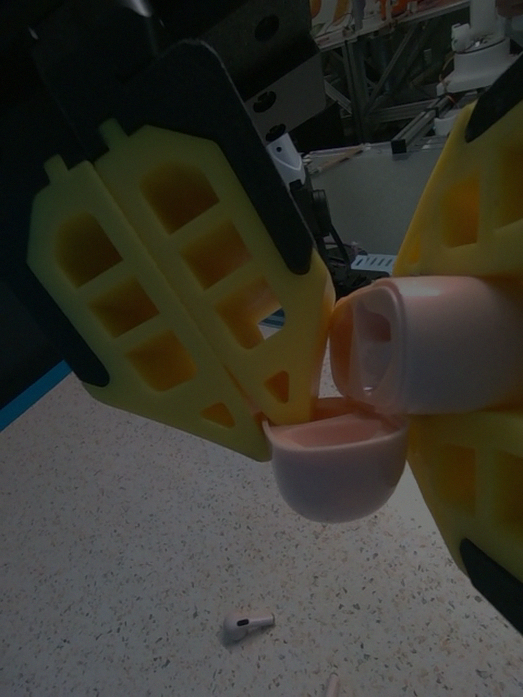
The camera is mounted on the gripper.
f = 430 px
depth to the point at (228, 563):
31.1 centimeters.
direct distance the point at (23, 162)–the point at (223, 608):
30.1 centimeters.
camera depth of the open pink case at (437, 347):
6.0 centimeters.
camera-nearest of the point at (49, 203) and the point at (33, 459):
The point at (49, 203).
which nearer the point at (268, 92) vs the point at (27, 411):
The point at (268, 92).
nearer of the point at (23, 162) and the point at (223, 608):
The point at (23, 162).
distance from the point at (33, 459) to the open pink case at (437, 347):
51.8 centimeters.
